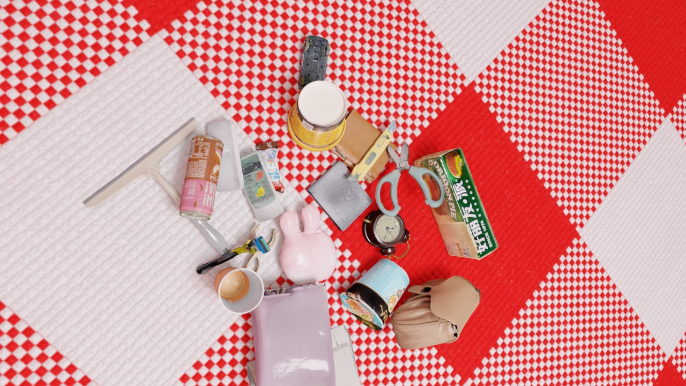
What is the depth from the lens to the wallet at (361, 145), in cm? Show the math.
Opposite edges: (345, 120), (389, 157)
Real size across the line of sight ≈ 12.3 cm
Apparent size = √((389 − 345)² + (157 − 120)²) = 57 px
Focal length ≈ 490 px
Distance = focal length × real size ÷ apparent size = 490 × 12.3 ÷ 57 = 105.7 cm
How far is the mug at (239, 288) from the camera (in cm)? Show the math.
Opposite edges: (215, 288), (264, 288)
Real size across the line of sight ≈ 8.9 cm
Apparent size = 264 − 215 = 49 px
Distance = focal length × real size ÷ apparent size = 490 × 8.9 ÷ 49 = 89.0 cm
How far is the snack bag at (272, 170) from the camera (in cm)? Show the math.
Opposite edges: (271, 141), (277, 191)
Real size across the line of sight ≈ 10.2 cm
Apparent size = √((277 − 271)² + (191 − 141)²) = 50 px
Distance = focal length × real size ÷ apparent size = 490 × 10.2 ÷ 50 = 100.0 cm
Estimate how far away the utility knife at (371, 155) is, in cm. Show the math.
Opposite edges: (395, 121), (351, 181)
Real size across the line of sight ≈ 15.7 cm
Apparent size = √((395 − 351)² + (181 − 121)²) = 74 px
Distance = focal length × real size ÷ apparent size = 490 × 15.7 ÷ 74 = 104.0 cm
